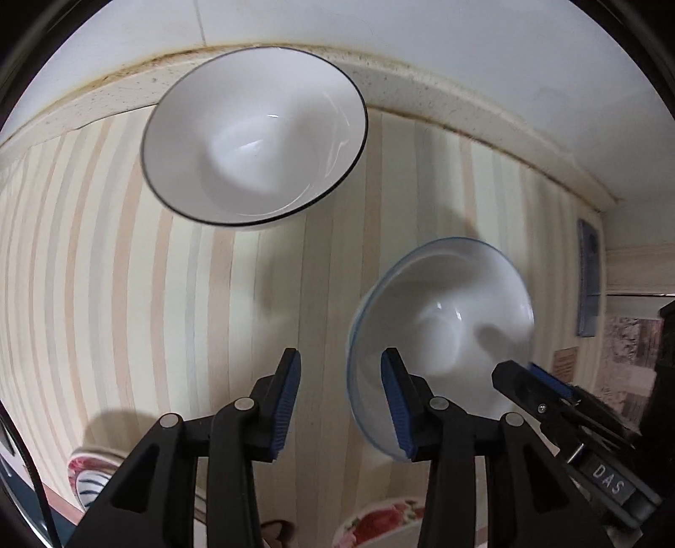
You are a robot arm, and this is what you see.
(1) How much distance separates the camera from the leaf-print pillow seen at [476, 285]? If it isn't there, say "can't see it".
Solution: can't see it
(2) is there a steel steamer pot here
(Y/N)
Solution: N
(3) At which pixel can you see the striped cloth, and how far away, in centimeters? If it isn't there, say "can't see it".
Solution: [126, 269], 13.5 cm
